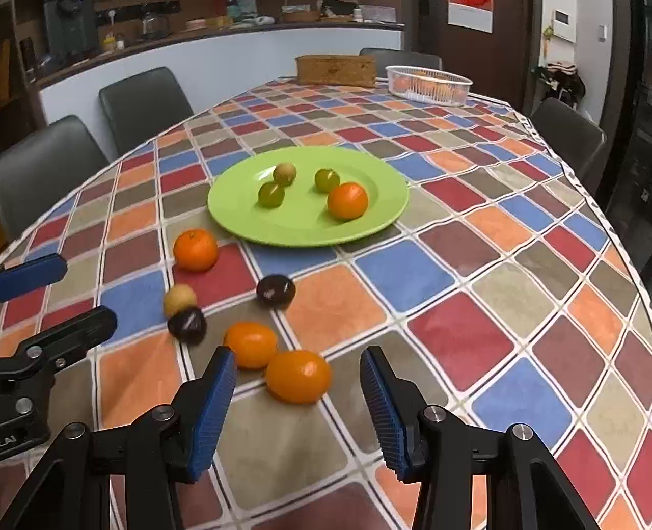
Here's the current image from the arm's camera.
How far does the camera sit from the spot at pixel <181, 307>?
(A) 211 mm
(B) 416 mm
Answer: A
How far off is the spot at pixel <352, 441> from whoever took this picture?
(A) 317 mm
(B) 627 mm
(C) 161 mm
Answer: C
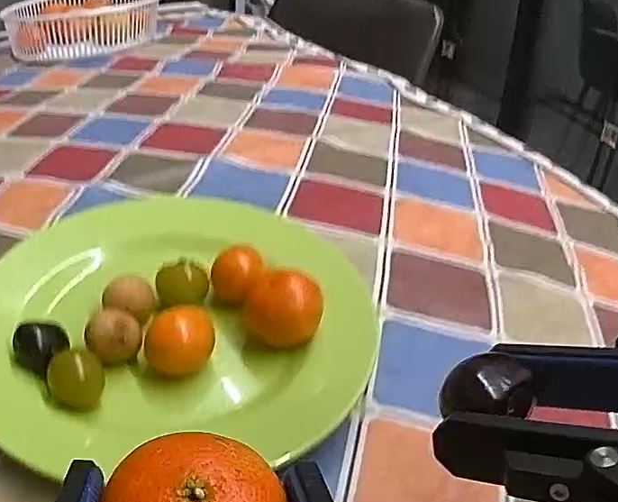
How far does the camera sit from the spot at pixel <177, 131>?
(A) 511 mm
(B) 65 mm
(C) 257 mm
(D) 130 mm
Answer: A
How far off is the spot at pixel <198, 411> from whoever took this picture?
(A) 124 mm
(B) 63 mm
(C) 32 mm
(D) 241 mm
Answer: D
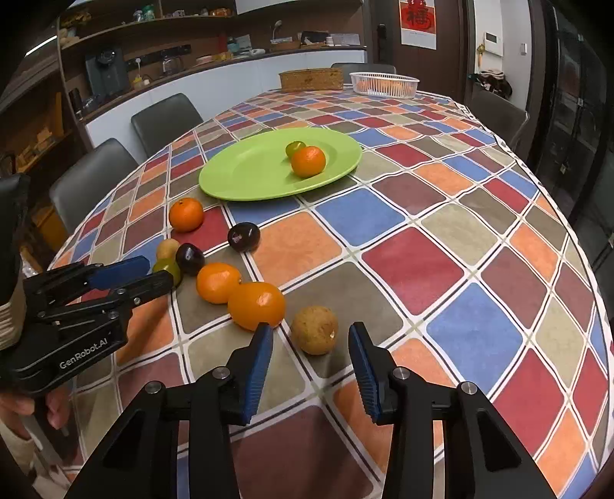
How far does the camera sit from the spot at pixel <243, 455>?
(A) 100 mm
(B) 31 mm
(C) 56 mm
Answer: A
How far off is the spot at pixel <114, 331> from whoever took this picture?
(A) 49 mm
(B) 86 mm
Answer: B
